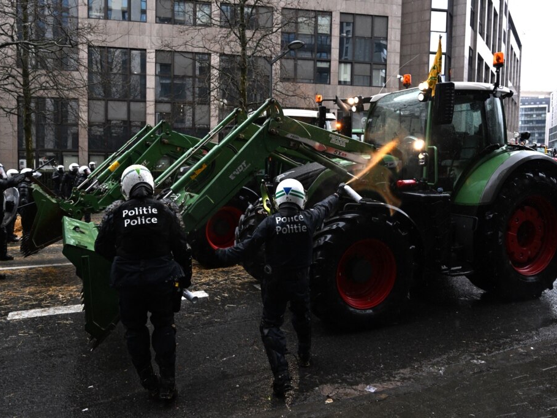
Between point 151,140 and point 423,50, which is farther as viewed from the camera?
point 423,50

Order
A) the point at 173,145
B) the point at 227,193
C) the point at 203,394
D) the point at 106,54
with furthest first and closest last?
the point at 106,54 > the point at 173,145 > the point at 227,193 > the point at 203,394

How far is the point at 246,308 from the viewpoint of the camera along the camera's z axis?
20.2 ft

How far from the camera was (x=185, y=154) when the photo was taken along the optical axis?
6.84 m

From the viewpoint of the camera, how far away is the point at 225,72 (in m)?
20.0

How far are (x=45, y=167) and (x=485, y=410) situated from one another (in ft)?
89.7

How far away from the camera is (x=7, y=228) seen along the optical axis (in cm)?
1083

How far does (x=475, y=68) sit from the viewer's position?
39855 mm

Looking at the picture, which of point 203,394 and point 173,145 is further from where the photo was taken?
point 173,145

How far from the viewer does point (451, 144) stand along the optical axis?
20.7 feet

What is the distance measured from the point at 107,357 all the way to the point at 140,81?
85.7 feet

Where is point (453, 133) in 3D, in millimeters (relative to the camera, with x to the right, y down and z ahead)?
(2150, -921, 6311)

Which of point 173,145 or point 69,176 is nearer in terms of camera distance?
point 173,145

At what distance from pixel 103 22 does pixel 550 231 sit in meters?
26.8

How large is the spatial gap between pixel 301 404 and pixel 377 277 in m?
1.97

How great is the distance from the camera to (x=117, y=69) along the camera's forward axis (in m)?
27.8

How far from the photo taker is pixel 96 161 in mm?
28889

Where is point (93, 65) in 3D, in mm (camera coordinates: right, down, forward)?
(-9012, -6998, 24973)

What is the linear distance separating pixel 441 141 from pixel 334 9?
27.3 m

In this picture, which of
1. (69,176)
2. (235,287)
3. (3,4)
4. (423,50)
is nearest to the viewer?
(235,287)

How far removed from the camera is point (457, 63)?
1430 inches

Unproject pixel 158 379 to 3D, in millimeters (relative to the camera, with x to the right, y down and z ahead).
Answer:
(-936, 1325, 3999)

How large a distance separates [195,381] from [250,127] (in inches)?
132
